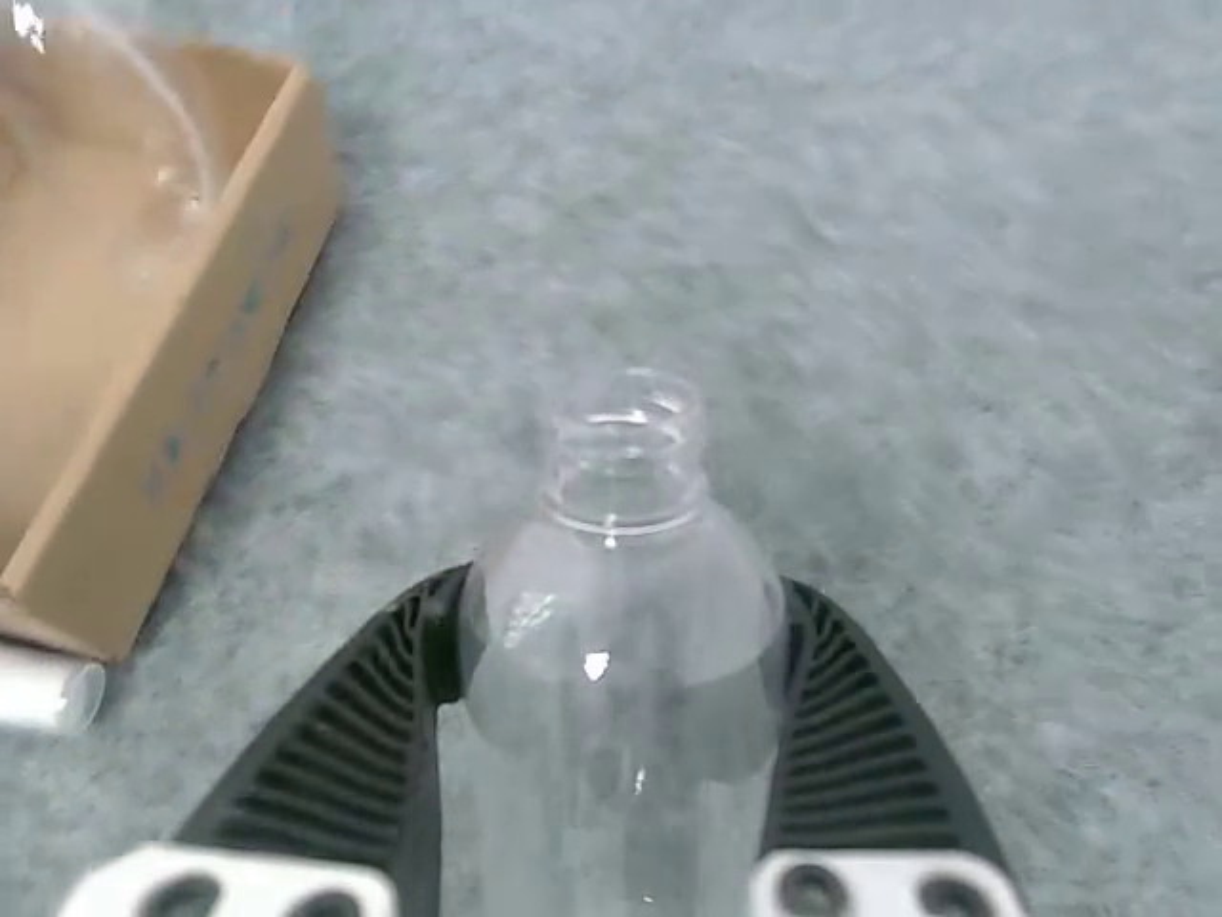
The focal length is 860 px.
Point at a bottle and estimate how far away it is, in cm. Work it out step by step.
Position in the image: (621, 644)
Opposite edges: (461, 642), (783, 642)
Size in pixels = 783 − 461 = 322 px
Physical size ≈ 4.5 cm
Depth = focal length × physical size ÷ size in pixels = 860 × 4.5 ÷ 322 = 12.0 cm
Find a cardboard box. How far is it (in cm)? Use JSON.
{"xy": [134, 373], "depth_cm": 18.8}
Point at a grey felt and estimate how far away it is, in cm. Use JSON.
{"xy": [919, 230], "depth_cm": 27.4}
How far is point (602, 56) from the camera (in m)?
0.298
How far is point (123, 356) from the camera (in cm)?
24.4
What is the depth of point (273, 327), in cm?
24.3
